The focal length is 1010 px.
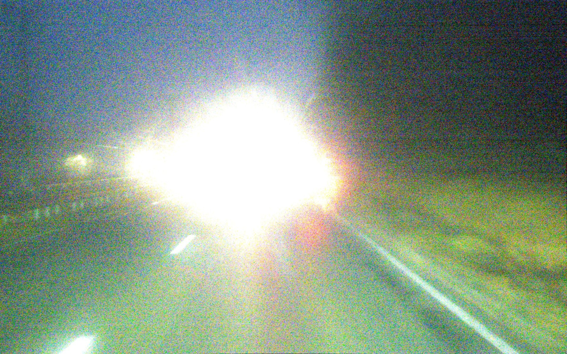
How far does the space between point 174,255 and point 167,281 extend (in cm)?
305

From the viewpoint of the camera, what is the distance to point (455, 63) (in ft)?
126

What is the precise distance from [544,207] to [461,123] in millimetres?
24578

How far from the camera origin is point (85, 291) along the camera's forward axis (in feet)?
38.5

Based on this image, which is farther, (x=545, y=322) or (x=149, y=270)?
(x=149, y=270)

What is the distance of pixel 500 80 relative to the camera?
31.0m

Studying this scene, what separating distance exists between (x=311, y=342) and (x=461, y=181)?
19707 mm

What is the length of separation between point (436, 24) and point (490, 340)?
30276 mm

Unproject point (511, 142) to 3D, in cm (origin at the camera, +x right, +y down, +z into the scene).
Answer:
(786, -105, 3467)

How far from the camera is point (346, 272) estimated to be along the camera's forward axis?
1388cm

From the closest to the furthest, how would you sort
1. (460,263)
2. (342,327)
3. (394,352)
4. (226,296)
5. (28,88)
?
1. (394,352)
2. (342,327)
3. (226,296)
4. (460,263)
5. (28,88)

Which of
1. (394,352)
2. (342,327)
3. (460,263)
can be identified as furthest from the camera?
(460,263)

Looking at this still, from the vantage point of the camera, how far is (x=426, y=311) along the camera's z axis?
410 inches

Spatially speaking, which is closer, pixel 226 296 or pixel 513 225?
pixel 226 296

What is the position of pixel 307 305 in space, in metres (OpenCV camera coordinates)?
(0.27, 1.40, 10.76)

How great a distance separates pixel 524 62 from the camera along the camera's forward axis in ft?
93.5

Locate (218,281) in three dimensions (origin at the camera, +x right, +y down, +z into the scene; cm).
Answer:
(-79, 134, 1260)

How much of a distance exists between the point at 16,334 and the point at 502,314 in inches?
183

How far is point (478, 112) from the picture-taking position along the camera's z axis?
3417 centimetres

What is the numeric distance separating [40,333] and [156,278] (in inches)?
164

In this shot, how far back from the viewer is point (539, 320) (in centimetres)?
908

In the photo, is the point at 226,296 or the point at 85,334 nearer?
the point at 85,334

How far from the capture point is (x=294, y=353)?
778cm
